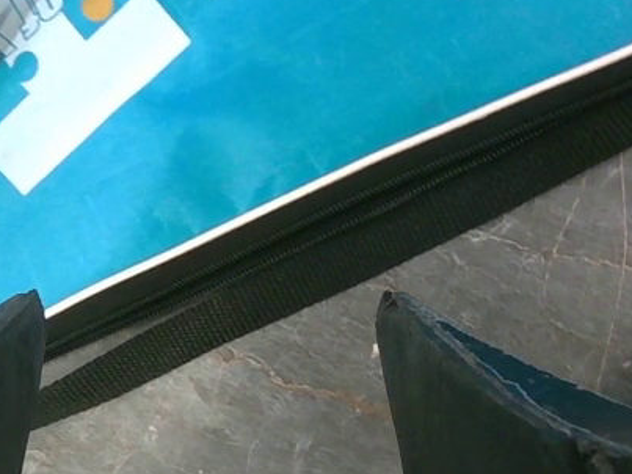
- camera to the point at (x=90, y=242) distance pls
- ~232 mm.
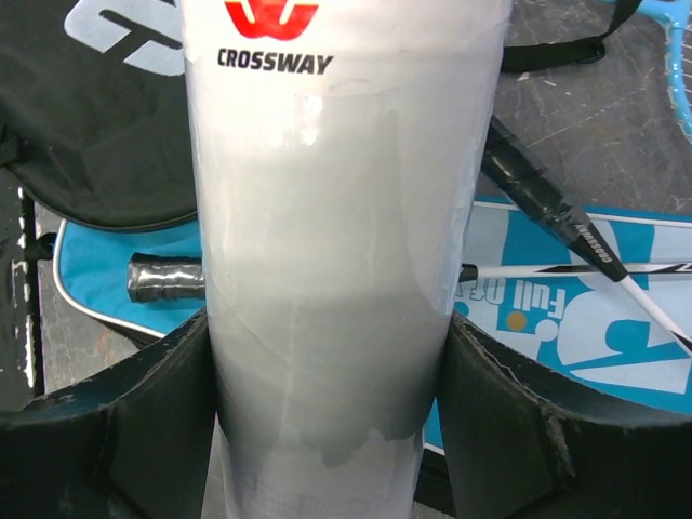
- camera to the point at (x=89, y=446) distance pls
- ~61 mm.
